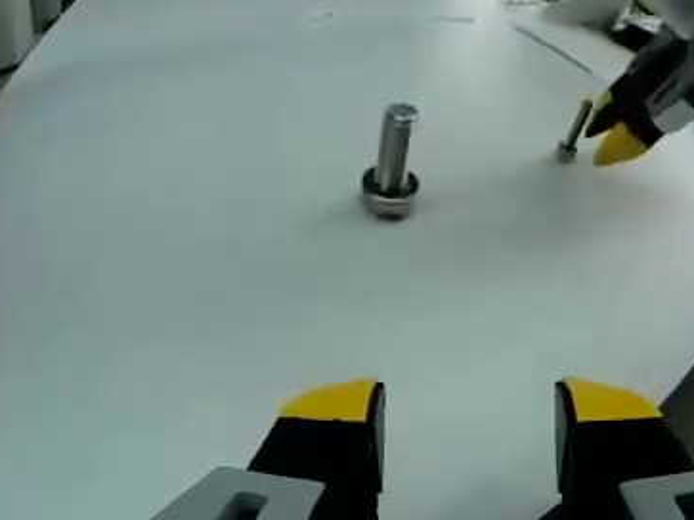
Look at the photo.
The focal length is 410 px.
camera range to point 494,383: 7.1 in
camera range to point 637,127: 9.0 in
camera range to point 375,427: 3.7 in
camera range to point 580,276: 8.9 in
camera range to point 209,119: 12.3 in
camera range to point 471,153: 11.9 in
